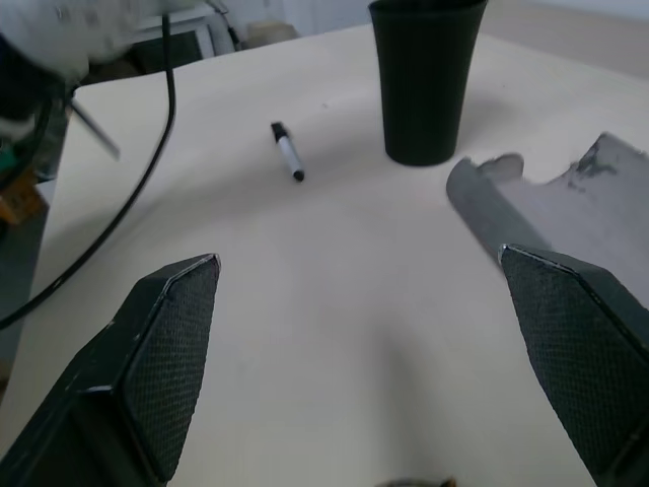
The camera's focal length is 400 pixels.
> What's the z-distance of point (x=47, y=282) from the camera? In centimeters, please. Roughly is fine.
roughly 25 centimeters
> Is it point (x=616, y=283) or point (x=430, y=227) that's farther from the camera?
point (x=430, y=227)
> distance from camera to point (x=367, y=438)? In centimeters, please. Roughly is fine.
roughly 15 centimeters
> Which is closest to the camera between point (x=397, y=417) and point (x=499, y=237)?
point (x=397, y=417)
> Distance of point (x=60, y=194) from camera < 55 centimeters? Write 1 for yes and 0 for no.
1
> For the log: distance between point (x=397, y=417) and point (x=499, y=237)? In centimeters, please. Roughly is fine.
roughly 12 centimeters
